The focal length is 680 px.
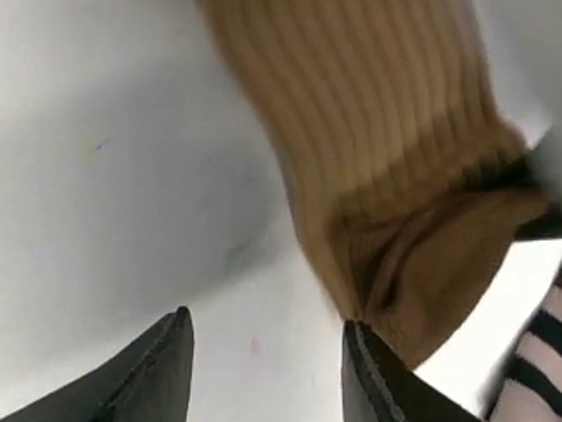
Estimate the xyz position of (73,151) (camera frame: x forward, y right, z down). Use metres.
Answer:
(0.162, -0.049, -0.014)

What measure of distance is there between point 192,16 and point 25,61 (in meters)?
0.041

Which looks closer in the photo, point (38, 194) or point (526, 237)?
point (38, 194)

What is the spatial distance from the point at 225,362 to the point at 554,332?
0.446 ft

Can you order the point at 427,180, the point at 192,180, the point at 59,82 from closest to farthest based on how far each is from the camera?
the point at 59,82 < the point at 192,180 < the point at 427,180

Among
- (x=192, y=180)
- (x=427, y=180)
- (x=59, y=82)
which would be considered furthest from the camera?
(x=427, y=180)

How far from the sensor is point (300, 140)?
0.186 metres

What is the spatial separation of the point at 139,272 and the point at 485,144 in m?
0.108

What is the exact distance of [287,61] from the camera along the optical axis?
17.9 centimetres

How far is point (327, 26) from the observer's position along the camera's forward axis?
0.590 ft

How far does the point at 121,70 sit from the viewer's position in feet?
0.535

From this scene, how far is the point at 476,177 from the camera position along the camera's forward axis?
200mm

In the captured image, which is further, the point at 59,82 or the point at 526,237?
the point at 526,237

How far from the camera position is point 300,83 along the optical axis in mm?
181

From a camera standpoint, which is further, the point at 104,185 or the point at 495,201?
the point at 495,201

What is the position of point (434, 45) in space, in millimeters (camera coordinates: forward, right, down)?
(193, 44, -46)

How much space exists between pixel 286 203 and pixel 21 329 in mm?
78

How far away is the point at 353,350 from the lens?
0.121m

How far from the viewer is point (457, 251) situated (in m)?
0.190

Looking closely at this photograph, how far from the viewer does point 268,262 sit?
19.6 cm

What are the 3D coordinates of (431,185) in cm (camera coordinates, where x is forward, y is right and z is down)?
(20.0, 4.4, -0.7)
